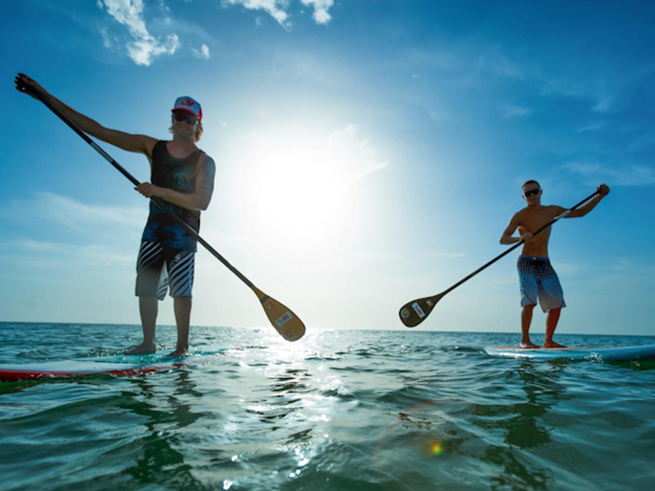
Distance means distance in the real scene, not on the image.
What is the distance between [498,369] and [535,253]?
2.77 m

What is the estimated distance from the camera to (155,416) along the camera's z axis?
84.7 inches

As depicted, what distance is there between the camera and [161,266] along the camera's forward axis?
4424mm

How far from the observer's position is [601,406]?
8.09ft

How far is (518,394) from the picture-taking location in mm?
2880

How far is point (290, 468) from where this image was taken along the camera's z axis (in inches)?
54.9

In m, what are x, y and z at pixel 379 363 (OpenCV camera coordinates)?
(0.81, 1.79, 5.51)

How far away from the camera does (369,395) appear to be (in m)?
2.88

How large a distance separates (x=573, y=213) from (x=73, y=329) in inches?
1071

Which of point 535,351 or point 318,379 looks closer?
point 318,379

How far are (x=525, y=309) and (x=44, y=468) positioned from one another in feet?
21.3

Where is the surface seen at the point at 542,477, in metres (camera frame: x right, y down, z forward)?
(0.84, 0.91, 1.36)

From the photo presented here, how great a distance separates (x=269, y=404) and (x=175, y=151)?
3.19 metres

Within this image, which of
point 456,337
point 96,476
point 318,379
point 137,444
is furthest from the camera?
point 456,337

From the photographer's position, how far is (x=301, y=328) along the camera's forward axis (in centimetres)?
479

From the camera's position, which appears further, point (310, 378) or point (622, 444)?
point (310, 378)

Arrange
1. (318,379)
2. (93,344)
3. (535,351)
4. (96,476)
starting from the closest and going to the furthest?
(96,476) → (318,379) → (535,351) → (93,344)

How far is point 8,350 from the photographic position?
22.2 feet

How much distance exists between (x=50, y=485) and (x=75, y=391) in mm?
1869

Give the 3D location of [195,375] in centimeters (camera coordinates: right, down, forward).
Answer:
(-127, 128, 372)

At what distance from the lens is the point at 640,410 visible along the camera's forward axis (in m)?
2.34

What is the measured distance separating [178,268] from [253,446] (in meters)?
3.12

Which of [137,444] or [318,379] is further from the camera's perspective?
[318,379]
